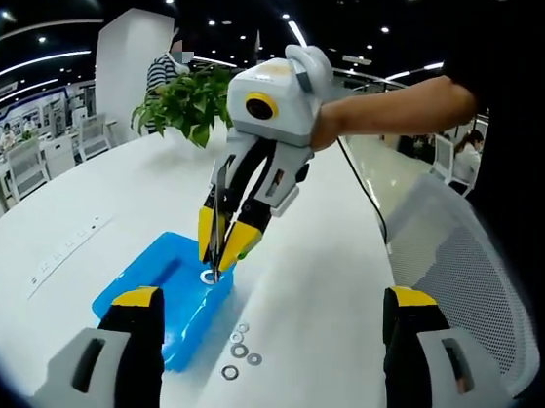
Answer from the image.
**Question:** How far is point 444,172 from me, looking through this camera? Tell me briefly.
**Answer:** From the lens, point 444,172 is about 157.9 cm away.

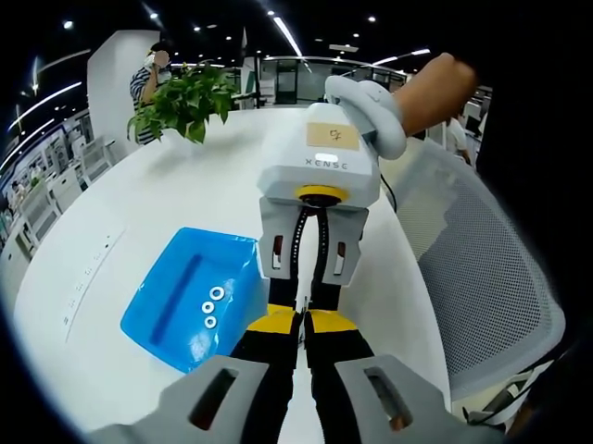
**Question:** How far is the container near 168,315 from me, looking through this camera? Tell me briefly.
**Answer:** From the lens, the container near 168,315 is about 18.5 cm away.

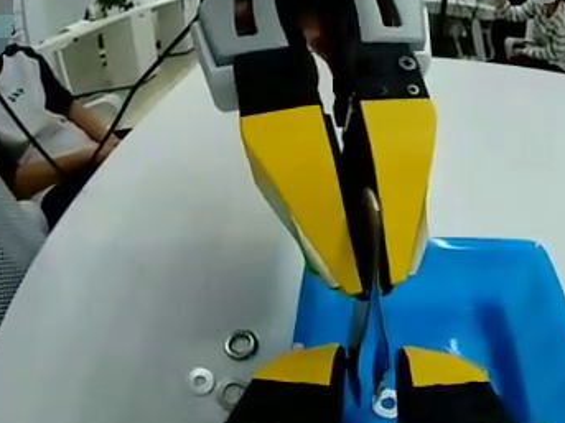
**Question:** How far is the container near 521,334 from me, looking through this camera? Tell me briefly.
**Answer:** From the lens, the container near 521,334 is about 14.4 cm away.

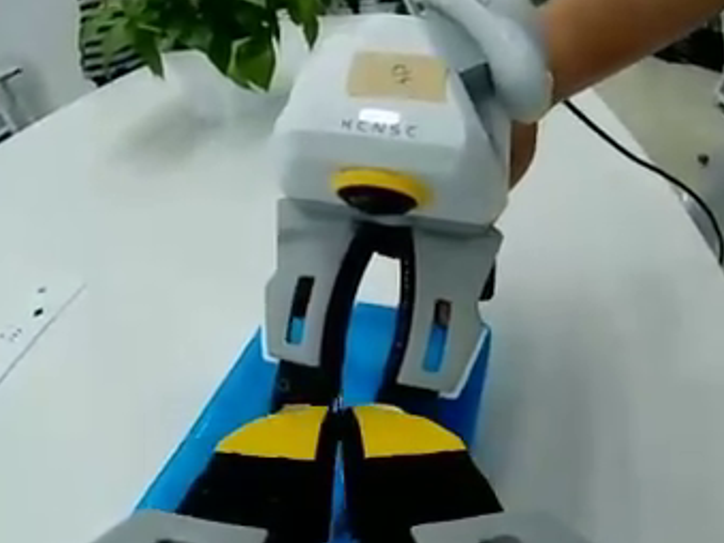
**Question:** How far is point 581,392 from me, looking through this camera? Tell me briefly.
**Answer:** From the lens, point 581,392 is about 25.3 cm away.

